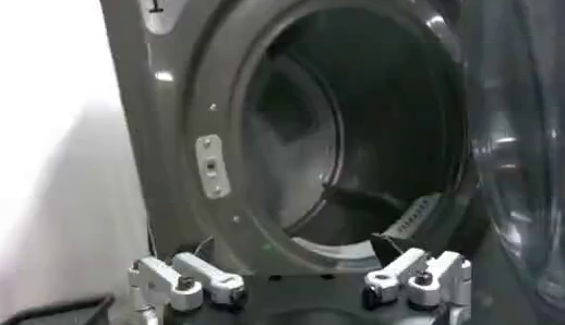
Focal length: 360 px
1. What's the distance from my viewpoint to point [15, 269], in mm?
Depth: 1189 millimetres.
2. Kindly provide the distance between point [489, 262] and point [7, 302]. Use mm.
Estimated: 1427 millimetres.
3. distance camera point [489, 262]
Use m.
Somewhere near 0.668 metres.
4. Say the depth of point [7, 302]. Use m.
Looks like 1.186 metres.
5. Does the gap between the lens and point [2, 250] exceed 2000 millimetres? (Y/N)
N
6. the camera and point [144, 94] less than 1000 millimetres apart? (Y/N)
Y
